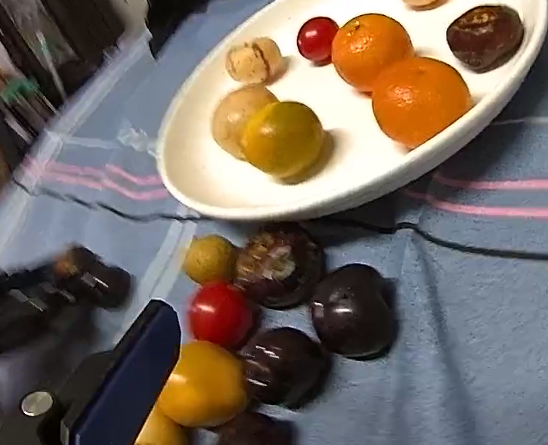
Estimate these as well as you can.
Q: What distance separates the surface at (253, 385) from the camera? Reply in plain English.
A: Close to 16.9 centimetres.
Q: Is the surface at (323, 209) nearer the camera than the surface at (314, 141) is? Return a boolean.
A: true
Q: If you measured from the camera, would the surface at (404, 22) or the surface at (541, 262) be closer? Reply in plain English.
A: The nearer one is the surface at (541, 262).
